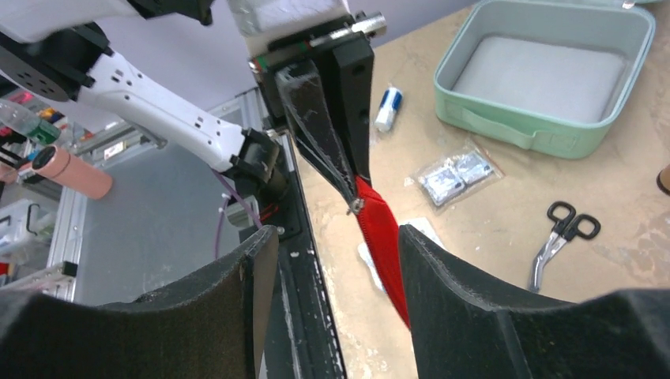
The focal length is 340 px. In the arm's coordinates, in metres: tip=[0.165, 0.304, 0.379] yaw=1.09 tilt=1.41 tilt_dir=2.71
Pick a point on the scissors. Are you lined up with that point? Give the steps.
Scissors: pixel (568, 228)
Going straight down, the gripper lands at: (381, 282)
Error right in the image ≈ 0.204 m
Error up in the image ≈ 0.123 m
Image right, in the arm's axes = (cos(yaw), sin(yaw)) = (cos(1.09), sin(1.09)) = (0.462, 0.887)
Image up, in the arm's axes = (-sin(yaw), cos(yaw)) = (-0.887, 0.462)
Move = error right · image right + error up · image up = 0.204 · (0.462, 0.887) + 0.123 · (-0.887, 0.462) = (-0.015, 0.238) m
New position = tip + move = (0.165, 0.304) + (-0.015, 0.238) = (0.150, 0.542) m
Length of the move = √((-0.015)² + 0.238²) = 0.238 m
Lined up (within 0.02 m)? 0.238 ≥ 0.02, so no
